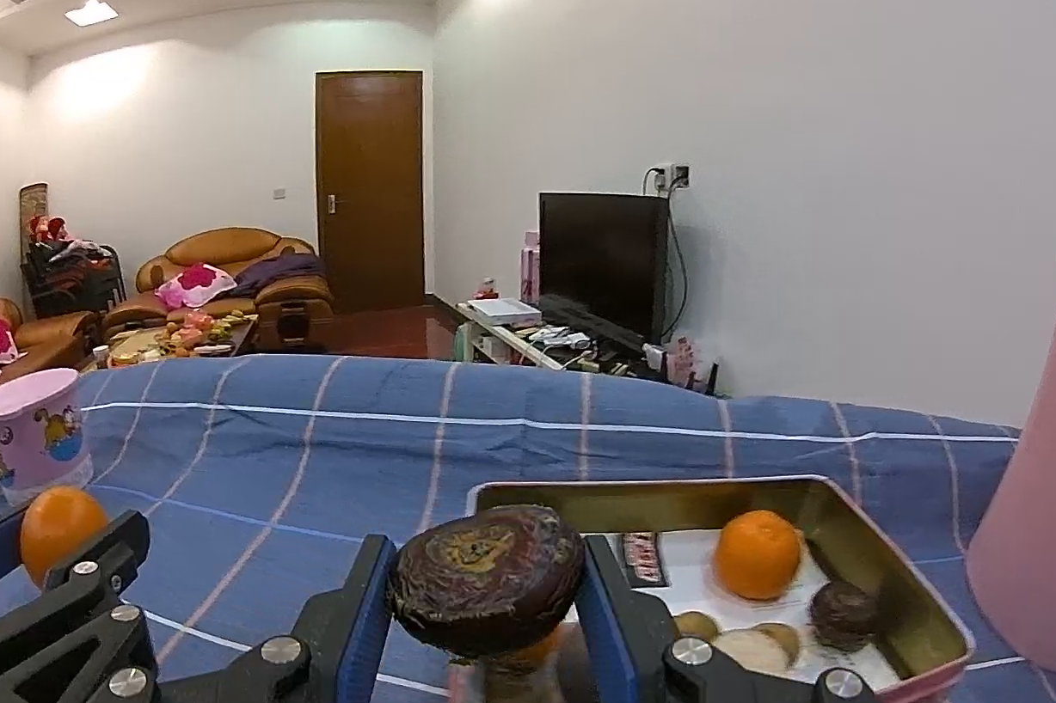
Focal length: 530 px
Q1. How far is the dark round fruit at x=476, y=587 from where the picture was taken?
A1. approximately 96 mm

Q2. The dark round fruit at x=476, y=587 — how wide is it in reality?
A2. approximately 39 mm

